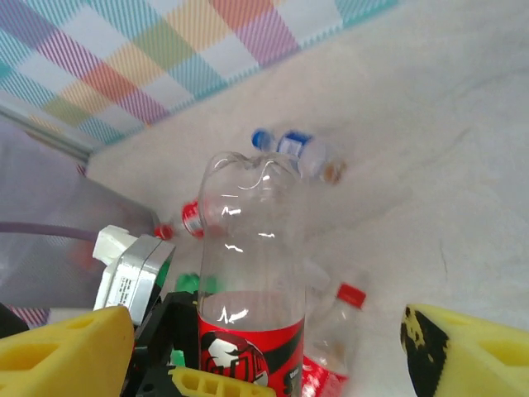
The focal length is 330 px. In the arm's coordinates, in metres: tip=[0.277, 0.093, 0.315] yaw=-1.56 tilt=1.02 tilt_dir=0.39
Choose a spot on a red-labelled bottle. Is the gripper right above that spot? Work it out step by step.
Red-labelled bottle: at (251, 248)
Spot straight below the gripper: (421, 347)
Error right in the image ≈ -0.051 m
Error up in the image ≈ 0.051 m
Image right, in the arm's axes = (cos(yaw), sin(yaw)) = (cos(-1.56), sin(-1.56)) = (0.011, -1.000)
Image up, in the arm's axes = (-sin(yaw), cos(yaw)) = (1.000, 0.011)
Move = error right * image right + error up * image up = -0.051 * (0.011, -1.000) + 0.051 * (1.000, 0.011) = (0.050, 0.052) m
Target = tip + move = (0.277, 0.093) + (0.050, 0.052) = (0.327, 0.145) m
Length of the move = sqrt(0.050^2 + 0.052^2) = 0.072 m
Lined up (within 0.02 m)? 0.072 >= 0.02, so no
